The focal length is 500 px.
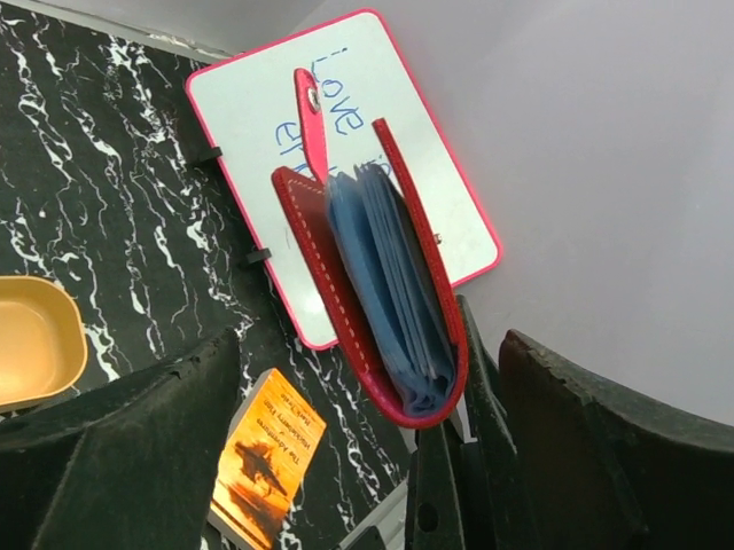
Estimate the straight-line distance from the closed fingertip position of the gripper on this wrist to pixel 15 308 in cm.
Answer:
40.3

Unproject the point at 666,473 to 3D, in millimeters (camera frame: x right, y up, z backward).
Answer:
(40, -27, -65)

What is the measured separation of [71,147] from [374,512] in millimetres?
578

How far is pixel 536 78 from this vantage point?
0.64 meters

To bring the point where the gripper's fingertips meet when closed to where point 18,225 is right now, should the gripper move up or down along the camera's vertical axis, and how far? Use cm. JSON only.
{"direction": "up", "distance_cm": 6.5}

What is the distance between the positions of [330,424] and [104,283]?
0.33 metres

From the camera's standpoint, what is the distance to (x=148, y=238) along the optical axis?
0.56m

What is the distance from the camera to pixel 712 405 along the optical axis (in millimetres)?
580

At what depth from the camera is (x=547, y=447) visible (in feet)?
0.36

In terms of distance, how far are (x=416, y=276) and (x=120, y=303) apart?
0.47 metres

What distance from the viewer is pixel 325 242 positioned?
12.2 centimetres

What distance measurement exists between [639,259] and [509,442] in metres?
0.52

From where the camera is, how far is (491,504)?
169 mm

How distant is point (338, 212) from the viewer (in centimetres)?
12.3

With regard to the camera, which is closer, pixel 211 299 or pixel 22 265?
pixel 22 265

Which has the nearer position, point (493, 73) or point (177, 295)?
point (177, 295)

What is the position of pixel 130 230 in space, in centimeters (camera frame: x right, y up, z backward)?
(-26.1, 4.9, -54.9)

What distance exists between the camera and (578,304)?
64.6 centimetres

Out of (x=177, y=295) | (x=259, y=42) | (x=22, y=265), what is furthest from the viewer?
(x=259, y=42)

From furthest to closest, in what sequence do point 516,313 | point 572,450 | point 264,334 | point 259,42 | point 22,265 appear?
point 259,42 → point 516,313 → point 264,334 → point 22,265 → point 572,450

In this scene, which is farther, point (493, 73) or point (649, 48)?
point (493, 73)

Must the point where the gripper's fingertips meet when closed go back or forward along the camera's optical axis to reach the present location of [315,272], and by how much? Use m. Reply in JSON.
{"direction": "back", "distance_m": 0.033}

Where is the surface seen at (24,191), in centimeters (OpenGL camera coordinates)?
(-32.7, 7.9, -47.6)

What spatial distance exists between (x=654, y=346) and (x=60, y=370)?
644 millimetres

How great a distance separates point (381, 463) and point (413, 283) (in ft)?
2.15

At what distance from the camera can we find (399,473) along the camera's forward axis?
0.74 m

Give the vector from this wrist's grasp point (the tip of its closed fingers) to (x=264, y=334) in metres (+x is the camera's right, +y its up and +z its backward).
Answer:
(-0.132, -0.057, -0.492)
